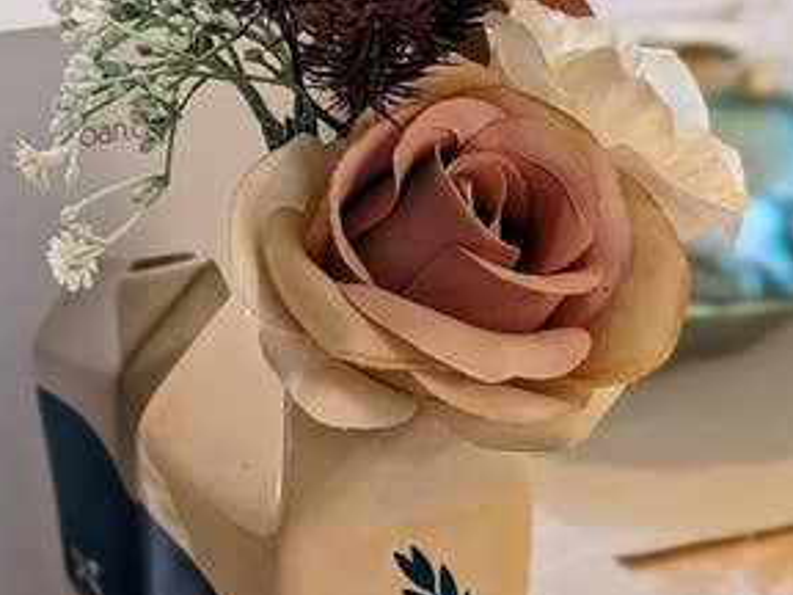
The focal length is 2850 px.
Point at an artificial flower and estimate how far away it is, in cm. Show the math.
Pixel: (485, 241)
Edges: (265, 351), (706, 136)
Span in pixels = sqrt((706 - 265)**2 + (351 - 136)**2) = 491 px
True span ~ 10.2 cm
Distance = focal length * true span / span in pixels = 2850 * 10.2 / 491 = 59.2 cm
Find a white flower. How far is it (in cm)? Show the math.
Pixel: (626, 108)
Edges: (508, 9), (742, 207)
Span in pixels = sqrt((742 - 508)**2 + (207 - 9)**2) = 307 px
True span ~ 6.6 cm
Distance = focal length * true span / span in pixels = 2850 * 6.6 / 307 = 61.3 cm
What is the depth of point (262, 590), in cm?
63.7
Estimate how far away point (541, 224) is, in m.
0.60
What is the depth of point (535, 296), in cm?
58.9
